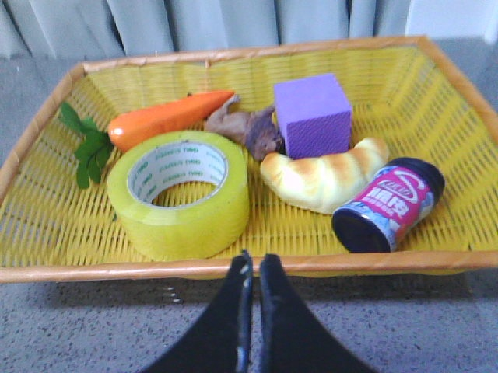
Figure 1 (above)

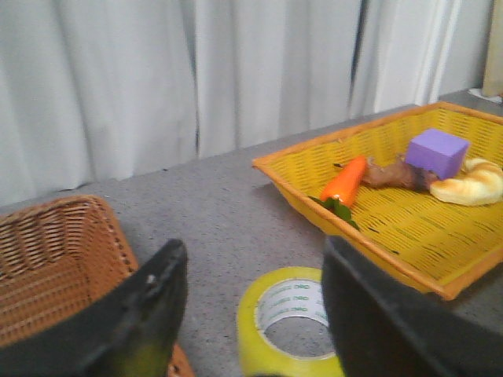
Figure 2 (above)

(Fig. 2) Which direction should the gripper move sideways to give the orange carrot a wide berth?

Left

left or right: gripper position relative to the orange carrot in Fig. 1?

Right

